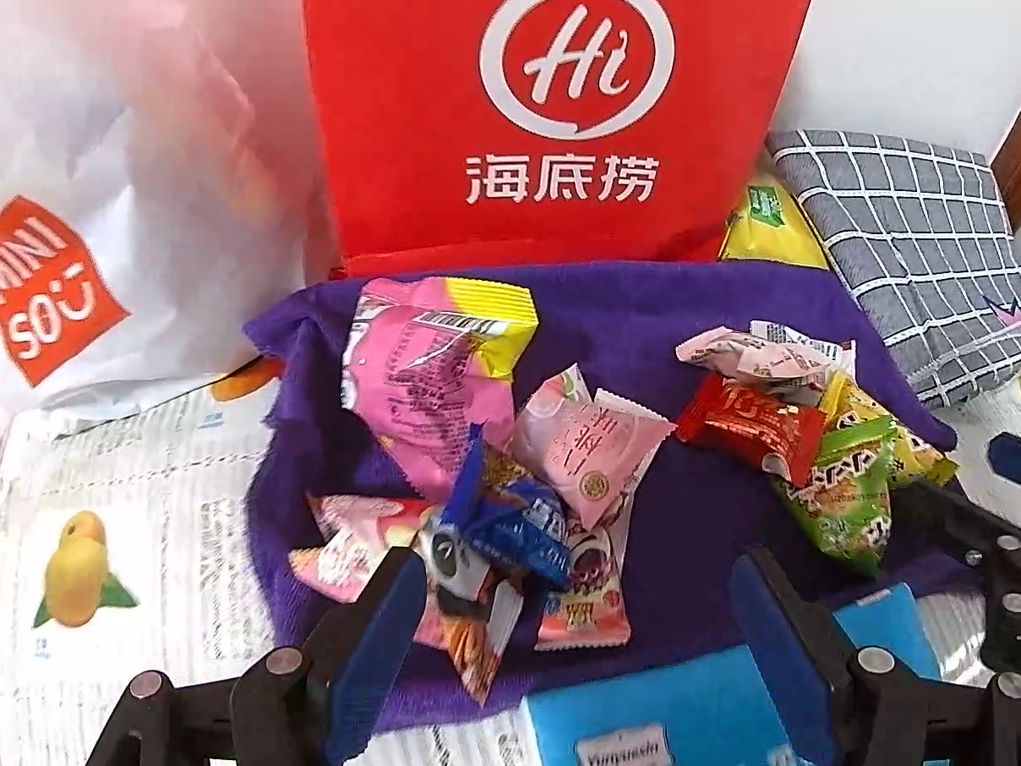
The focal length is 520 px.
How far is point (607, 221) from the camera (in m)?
0.26
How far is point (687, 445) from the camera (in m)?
0.26
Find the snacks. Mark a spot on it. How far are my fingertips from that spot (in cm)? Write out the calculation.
Where the fingertips would meet: pixel (578, 556), depth ~ 13.1 cm
Snacks: pixel (581, 460), depth ~ 20.7 cm
Ahead = object depth - fingertip depth = 20.7 - 13.1 = 7.6 cm
Right of the fingertips ~ 0.1 cm
Down from the fingertips ~ -1.9 cm
Total distance = sqrt(ahead**2 + right**2 + down**2) = sqrt(7.6**2 + 0.1**2 + (-1.9)**2) = 7.8 cm
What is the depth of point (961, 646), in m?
0.21
